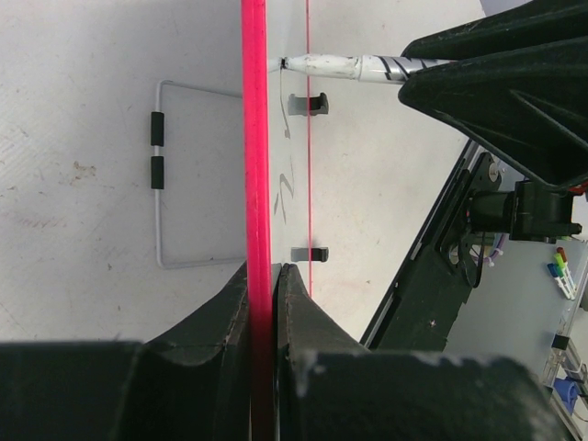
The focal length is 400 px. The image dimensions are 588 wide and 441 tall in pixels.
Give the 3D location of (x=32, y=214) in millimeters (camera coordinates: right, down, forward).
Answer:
(-181, -4, 268)

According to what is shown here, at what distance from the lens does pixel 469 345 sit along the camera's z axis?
0.641 m

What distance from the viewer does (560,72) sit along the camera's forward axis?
0.423 feet

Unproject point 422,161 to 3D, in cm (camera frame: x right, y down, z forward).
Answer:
(17.2, -8.0, 54.1)

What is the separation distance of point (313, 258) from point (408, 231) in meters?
0.188

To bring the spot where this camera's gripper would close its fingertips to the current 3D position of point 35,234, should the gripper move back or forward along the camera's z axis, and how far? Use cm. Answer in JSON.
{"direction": "forward", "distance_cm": 12.0}

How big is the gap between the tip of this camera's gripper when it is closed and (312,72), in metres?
0.077

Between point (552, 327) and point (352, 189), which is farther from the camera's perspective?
point (552, 327)

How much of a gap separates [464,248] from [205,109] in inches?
17.43

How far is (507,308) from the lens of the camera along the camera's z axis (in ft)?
2.356

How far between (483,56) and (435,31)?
0.469m

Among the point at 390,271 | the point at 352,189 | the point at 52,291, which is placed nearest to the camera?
the point at 52,291

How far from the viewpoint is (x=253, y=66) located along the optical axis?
0.096 meters

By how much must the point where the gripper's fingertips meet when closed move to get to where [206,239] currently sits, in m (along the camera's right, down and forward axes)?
(-0.069, -0.002, 0.201)

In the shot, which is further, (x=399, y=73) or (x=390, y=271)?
(x=390, y=271)

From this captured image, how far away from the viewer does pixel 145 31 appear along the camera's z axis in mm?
310

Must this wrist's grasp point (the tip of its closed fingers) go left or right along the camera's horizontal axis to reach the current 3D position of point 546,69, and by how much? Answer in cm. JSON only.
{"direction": "right", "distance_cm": 9.1}

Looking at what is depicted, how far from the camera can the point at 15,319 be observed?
0.263 metres

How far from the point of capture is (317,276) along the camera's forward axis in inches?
17.02

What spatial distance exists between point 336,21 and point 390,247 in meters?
0.272

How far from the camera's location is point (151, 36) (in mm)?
313

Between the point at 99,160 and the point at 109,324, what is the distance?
126mm

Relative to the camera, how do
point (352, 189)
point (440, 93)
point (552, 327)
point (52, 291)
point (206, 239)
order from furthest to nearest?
point (552, 327) → point (352, 189) → point (206, 239) → point (52, 291) → point (440, 93)

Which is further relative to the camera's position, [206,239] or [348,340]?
[206,239]

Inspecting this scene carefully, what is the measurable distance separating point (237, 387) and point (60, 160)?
0.266 metres

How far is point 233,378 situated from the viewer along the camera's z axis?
69mm

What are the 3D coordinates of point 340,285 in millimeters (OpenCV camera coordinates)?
(53, 74, 456)
